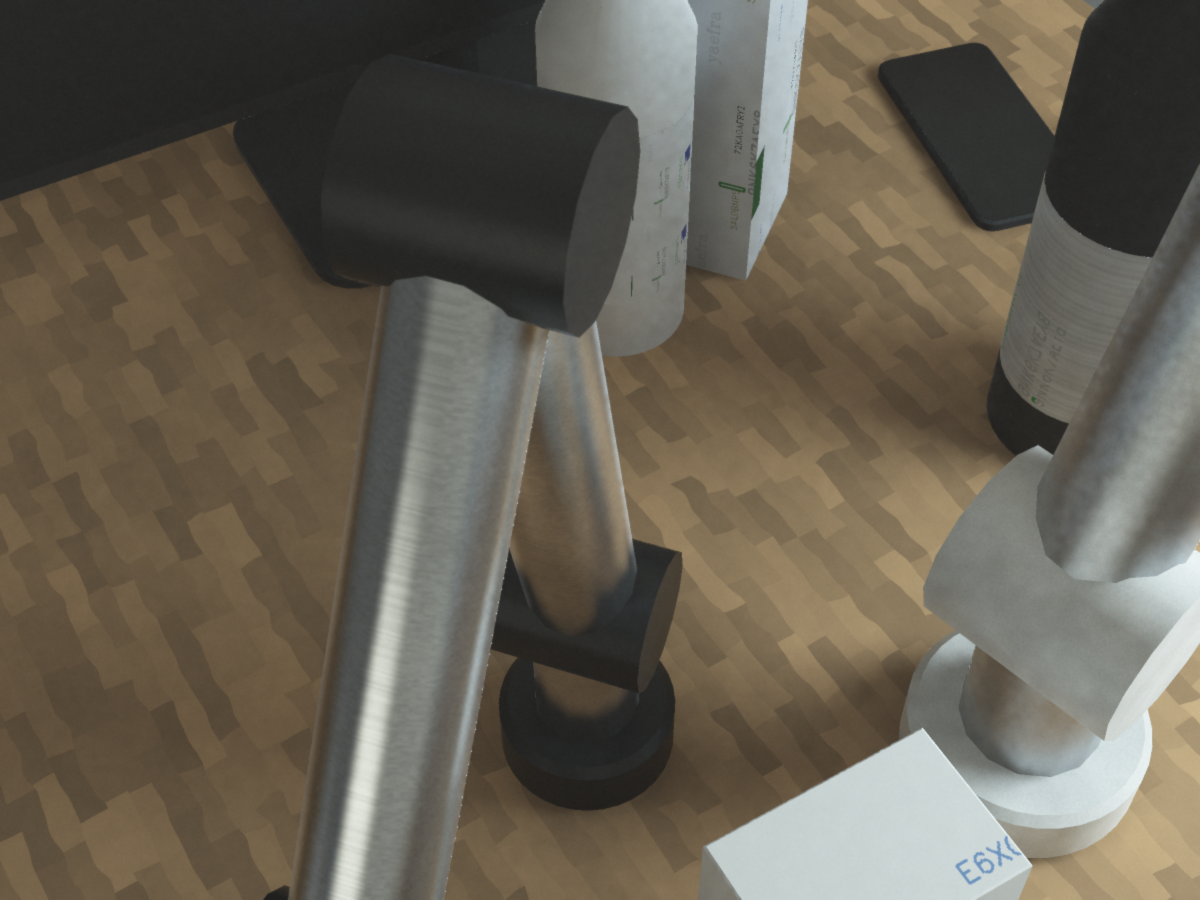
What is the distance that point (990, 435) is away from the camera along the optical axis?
886 mm

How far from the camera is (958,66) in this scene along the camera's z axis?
1065 mm

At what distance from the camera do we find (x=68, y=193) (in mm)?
1006

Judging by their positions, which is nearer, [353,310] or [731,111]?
[731,111]

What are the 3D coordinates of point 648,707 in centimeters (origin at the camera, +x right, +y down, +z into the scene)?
(2.1, 11.2, 74.3)

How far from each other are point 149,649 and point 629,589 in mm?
273

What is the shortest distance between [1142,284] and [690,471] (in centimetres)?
31.7

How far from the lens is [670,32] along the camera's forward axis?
77.9 centimetres

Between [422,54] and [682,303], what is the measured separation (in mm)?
206

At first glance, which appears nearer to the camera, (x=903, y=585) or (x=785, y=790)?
(x=785, y=790)

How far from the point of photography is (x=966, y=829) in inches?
22.53

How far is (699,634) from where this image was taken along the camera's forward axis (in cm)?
80.8

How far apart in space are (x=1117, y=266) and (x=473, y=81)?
16.61 inches

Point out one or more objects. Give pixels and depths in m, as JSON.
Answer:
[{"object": "phone", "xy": [974, 129], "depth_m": 1.027}]

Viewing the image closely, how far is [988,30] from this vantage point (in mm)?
1101

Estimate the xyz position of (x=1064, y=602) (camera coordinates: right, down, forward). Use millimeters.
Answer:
(171, 56, 632)

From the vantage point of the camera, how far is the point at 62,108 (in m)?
0.87

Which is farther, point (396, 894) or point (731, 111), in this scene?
point (731, 111)
